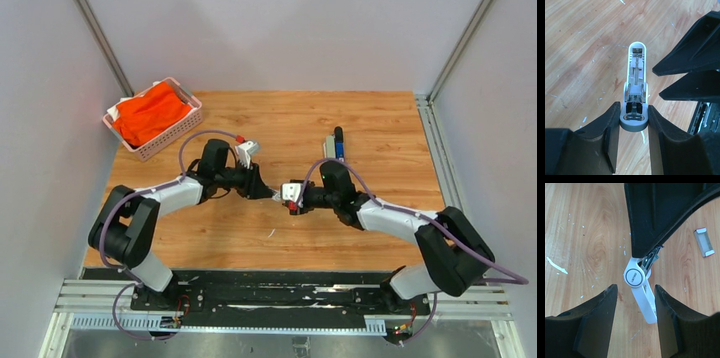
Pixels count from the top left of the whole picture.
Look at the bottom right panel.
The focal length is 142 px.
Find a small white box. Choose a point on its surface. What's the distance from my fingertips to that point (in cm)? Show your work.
Where the fingertips would meet: pixel (635, 288), depth ~ 14.9 cm
Small white box: pixel (704, 242), depth ~ 35.4 cm
Ahead = object depth - fingertip depth = 35.4 - 14.9 = 20.5 cm
Right of the fingertips ~ 16.4 cm
Down from the fingertips ~ -8.7 cm
Total distance = sqrt(ahead**2 + right**2 + down**2) = sqrt(20.5**2 + 16.4**2 + (-8.7)**2) = 27.7 cm
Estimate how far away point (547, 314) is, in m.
0.181
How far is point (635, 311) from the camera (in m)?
0.241
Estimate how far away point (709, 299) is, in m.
0.337
